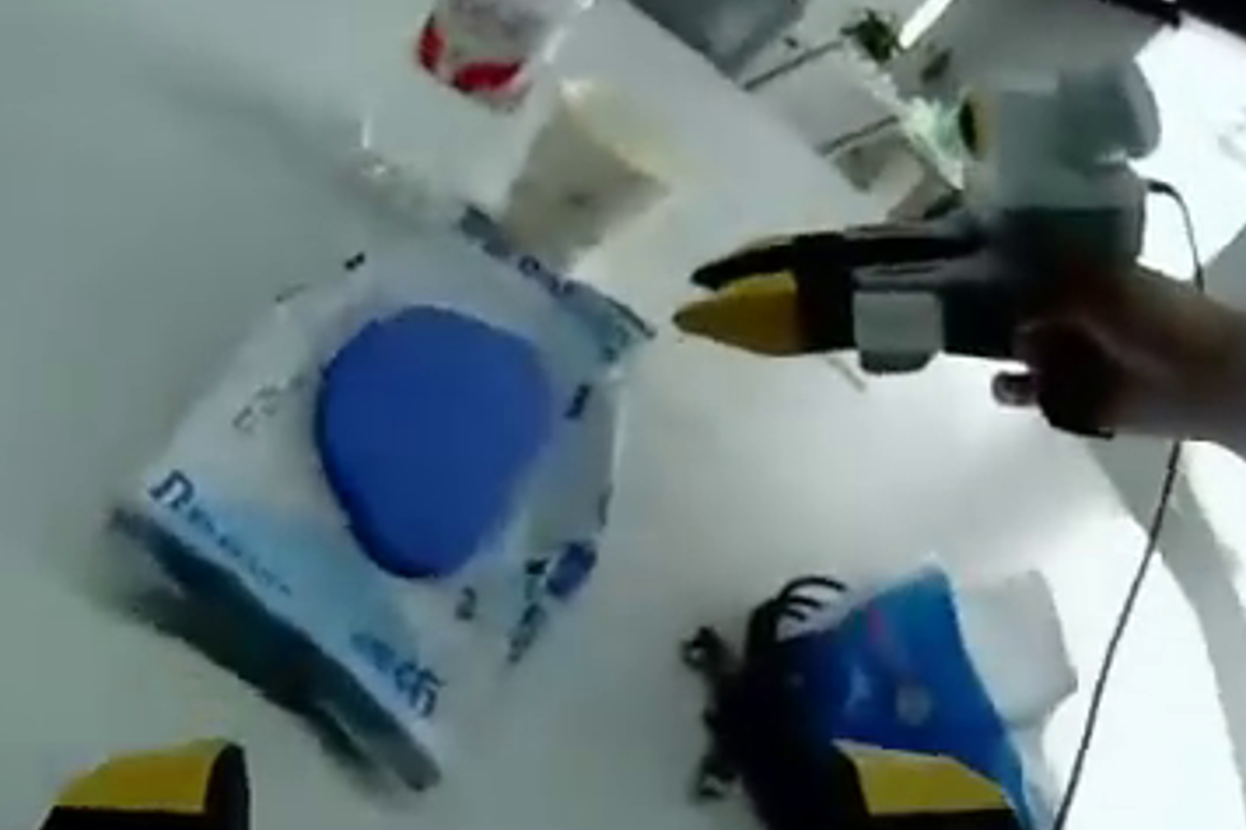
In a NumPy image array indexed as img[row, col] with row 0 at the top, is the row index of the paper cup at [589, 180] larger than that of the blue-and-white wipes pack at [386, 656]? No
Subtracting the camera distance of the blue-and-white wipes pack at [386, 656] from that of the paper cup at [589, 180], is the result positive or negative? Positive
Would it be wrong to deny that the blue-and-white wipes pack at [386, 656] is to the right of the paper cup at [589, 180], from the camera's perspective? No
Which way should the wrist shift in the image, left or right, to go from hovering above the blue-and-white wipes pack at [386, 656] to hovering above the paper cup at [589, 180]? Right
If the items were listed from top to bottom as they appear in the image, would the paper cup at [589, 180] come before the blue-and-white wipes pack at [386, 656]? Yes
